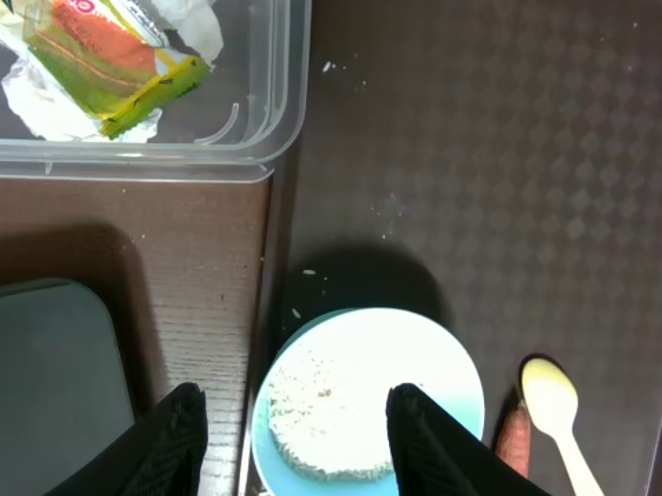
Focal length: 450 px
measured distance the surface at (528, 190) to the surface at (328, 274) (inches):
5.3
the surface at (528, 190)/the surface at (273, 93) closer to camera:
surface at (273, 93)
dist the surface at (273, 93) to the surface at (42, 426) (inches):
8.5
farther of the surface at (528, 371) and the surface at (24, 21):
surface at (528, 371)
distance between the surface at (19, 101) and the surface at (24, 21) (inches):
1.5
